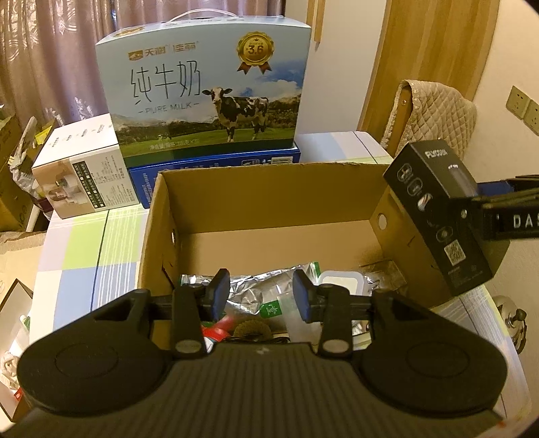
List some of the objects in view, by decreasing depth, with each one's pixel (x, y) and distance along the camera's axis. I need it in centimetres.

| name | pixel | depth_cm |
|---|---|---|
| white box | [358, 147] | 59.0 |
| beige quilted cloth | [439, 111] | 56.6 |
| wooden chair | [404, 110] | 56.0 |
| open cardboard box | [252, 219] | 38.1 |
| blue box | [144, 178] | 36.8 |
| white box | [81, 169] | 32.4 |
| silver foil packet | [257, 295] | 29.0 |

